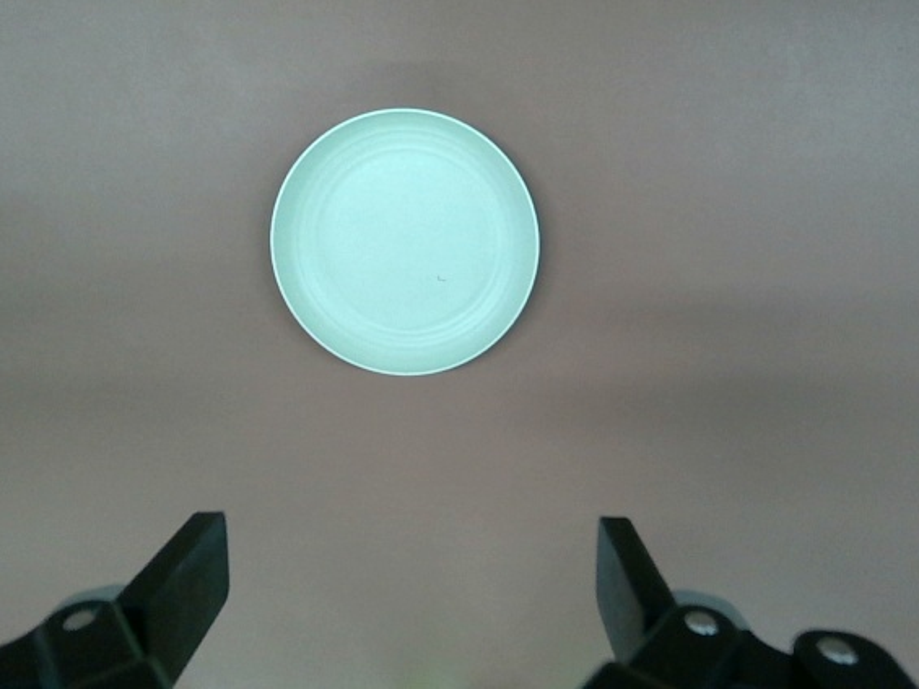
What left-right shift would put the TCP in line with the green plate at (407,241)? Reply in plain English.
Roughly 3.1 cm to the left.
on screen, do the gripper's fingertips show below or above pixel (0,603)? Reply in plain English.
In the camera image, the gripper's fingertips are above pixel (0,603).
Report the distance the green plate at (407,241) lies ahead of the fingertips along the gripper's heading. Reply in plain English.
The green plate at (407,241): 39.5 cm.
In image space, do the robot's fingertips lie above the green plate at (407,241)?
No.
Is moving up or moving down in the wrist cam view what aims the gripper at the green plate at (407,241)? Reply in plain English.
Up.
